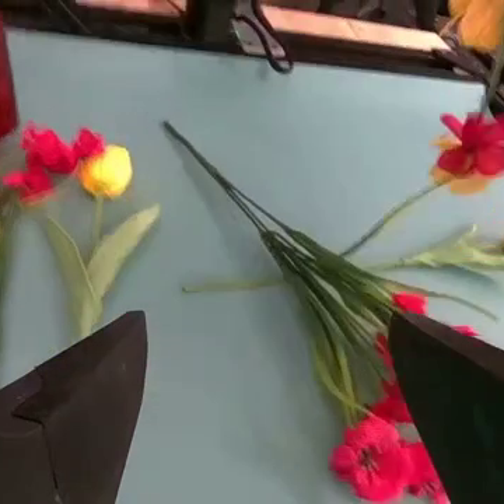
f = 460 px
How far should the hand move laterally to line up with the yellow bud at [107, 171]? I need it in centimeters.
10.1 cm left
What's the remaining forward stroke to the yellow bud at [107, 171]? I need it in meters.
0.221 m
